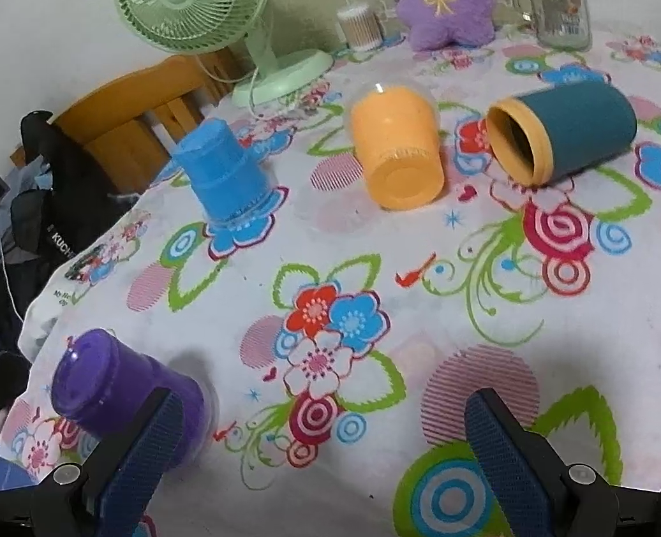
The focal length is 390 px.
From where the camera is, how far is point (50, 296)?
1.749 ft

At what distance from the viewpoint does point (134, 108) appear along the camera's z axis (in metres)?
0.77

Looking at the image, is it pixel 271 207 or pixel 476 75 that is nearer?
pixel 271 207

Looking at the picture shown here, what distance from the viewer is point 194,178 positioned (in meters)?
0.32

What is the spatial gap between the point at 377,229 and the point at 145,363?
17.6 centimetres

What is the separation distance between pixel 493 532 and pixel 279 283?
0.679 feet

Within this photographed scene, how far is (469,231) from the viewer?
24.4 centimetres

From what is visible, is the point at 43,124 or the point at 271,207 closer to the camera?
the point at 271,207

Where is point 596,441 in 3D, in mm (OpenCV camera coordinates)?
(122, 76, 135)

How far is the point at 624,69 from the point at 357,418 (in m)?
0.46

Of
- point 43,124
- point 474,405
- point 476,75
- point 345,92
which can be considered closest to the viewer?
point 474,405

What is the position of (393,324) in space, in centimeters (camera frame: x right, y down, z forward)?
(3.6, 3.2, 22.0)

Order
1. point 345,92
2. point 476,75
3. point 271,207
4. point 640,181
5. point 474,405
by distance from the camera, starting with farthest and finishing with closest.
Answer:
point 345,92 → point 476,75 → point 271,207 → point 640,181 → point 474,405

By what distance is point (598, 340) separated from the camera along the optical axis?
165mm

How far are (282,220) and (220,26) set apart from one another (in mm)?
320

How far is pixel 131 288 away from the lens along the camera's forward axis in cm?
34.5

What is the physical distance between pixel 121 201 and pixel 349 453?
106.4cm

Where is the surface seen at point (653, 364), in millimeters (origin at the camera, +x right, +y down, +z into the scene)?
(163, 46, 143)

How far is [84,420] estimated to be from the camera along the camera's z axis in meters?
0.15

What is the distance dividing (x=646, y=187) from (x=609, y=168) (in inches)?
1.34

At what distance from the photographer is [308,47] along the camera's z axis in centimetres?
62.3

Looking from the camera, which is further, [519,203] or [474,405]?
[519,203]

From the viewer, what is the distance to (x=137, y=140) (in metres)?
0.86
